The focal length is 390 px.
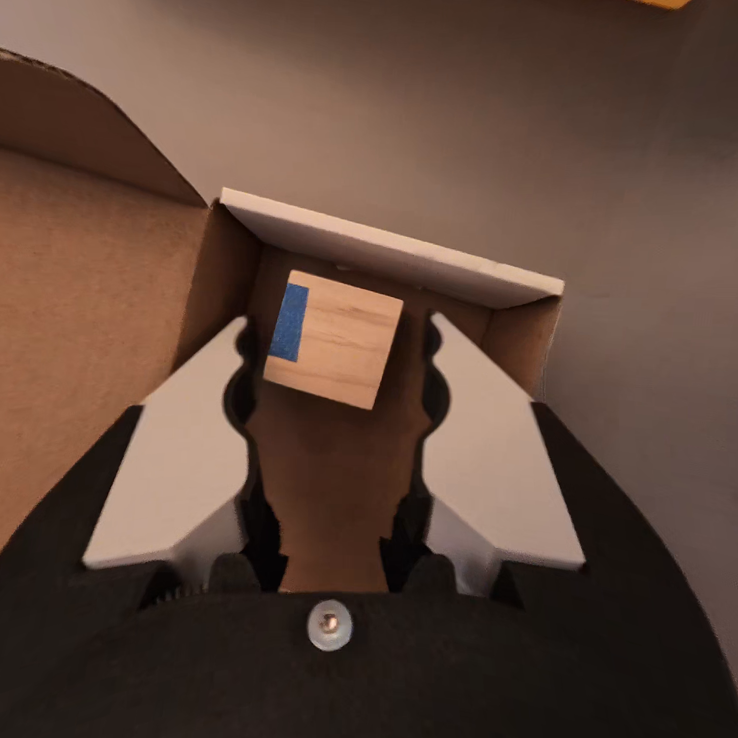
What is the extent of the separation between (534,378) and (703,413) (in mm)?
109

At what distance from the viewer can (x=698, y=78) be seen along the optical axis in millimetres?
162

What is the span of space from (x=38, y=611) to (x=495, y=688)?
0.061 m

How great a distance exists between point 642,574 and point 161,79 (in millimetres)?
221

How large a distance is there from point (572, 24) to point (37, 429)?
0.243 metres

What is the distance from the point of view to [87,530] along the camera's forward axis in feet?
0.209

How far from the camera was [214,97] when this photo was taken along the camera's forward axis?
157 mm

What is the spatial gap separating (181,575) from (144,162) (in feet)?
0.300

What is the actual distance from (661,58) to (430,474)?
0.198 metres

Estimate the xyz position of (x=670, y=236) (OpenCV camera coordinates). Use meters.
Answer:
(0.123, -0.056, 0.169)

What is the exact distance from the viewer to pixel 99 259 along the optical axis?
106 mm

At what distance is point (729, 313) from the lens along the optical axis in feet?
0.570

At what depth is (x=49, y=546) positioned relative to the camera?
0.061m

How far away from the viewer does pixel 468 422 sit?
0.089 metres

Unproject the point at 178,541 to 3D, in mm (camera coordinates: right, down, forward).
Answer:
(-31, 27, 63)

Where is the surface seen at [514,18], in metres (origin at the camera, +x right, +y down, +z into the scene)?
(0.058, -0.143, 0.158)

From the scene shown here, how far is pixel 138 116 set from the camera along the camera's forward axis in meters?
0.157

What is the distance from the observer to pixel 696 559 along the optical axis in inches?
7.27
